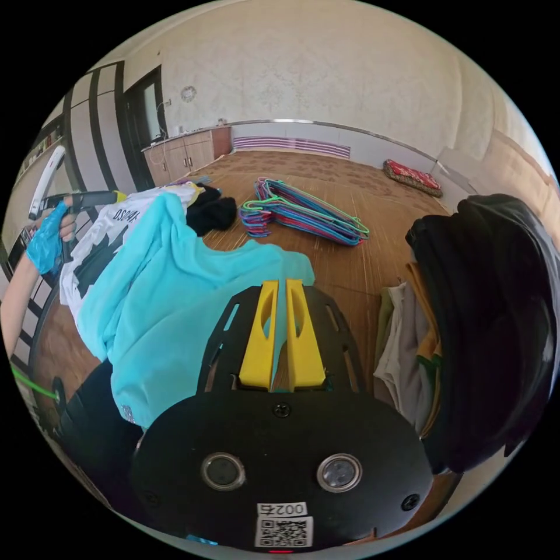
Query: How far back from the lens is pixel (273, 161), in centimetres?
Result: 128.8
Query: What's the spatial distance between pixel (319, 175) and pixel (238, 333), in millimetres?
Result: 1272
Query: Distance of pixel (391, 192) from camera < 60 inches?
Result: yes
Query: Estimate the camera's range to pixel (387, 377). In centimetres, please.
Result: 22.3
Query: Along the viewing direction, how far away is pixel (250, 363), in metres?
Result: 0.064
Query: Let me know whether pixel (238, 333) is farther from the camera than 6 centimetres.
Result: yes
